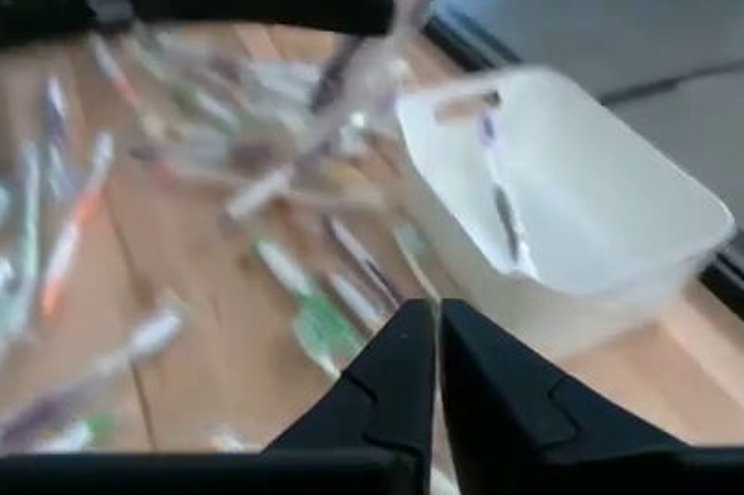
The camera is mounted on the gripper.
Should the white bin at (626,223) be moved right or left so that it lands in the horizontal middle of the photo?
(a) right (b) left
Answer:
(b)
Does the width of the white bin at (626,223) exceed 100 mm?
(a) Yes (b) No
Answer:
(a)
